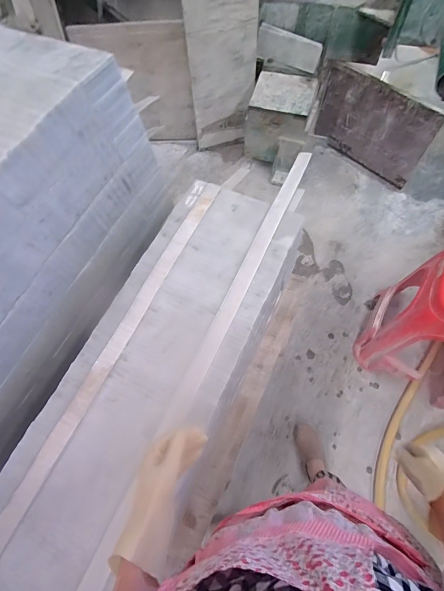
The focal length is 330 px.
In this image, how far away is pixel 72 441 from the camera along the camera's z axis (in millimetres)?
609

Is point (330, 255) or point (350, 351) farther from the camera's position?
point (330, 255)

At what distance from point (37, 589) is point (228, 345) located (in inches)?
19.98

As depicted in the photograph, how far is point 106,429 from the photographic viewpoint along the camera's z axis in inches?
24.35

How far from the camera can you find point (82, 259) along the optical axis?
766mm

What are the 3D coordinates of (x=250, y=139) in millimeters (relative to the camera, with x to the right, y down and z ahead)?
(140, -786, 1671)

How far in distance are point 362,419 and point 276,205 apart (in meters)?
0.89

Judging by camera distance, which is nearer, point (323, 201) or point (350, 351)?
point (350, 351)

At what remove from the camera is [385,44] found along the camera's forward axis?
4.310 ft

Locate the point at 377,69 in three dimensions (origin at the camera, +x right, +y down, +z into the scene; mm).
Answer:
(911, -1330, 1975)

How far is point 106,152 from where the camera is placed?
706 millimetres

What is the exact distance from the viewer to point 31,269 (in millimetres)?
632

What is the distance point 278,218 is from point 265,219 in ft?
0.10

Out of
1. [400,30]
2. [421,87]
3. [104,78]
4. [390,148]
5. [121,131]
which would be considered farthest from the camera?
[421,87]

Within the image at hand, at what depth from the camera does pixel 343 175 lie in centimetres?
173.7

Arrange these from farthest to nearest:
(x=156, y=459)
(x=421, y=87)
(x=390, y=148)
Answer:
(x=421, y=87) → (x=390, y=148) → (x=156, y=459)

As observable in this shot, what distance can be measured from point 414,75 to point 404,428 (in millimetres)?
2078

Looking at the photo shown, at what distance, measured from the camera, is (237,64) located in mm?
1558

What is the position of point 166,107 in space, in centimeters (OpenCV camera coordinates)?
(-30.0, -101.3, 176.5)

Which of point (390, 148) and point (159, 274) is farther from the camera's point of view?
point (390, 148)

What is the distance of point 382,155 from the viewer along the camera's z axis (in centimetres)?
165.8

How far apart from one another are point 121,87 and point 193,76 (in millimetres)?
1080

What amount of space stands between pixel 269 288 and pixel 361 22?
1.33m
